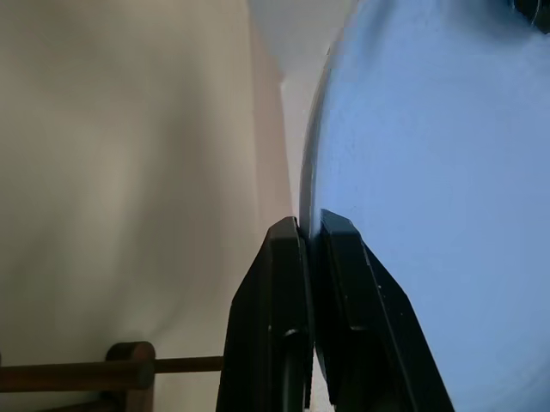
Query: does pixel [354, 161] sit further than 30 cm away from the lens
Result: nope
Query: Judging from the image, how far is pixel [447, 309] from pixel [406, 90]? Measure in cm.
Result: 7.9 cm
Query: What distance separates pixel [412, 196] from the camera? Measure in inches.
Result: 4.6 in
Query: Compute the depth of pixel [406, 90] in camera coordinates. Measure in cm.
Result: 11.6 cm
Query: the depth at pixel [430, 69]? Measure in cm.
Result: 12.0 cm
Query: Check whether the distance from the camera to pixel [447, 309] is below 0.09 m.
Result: nope
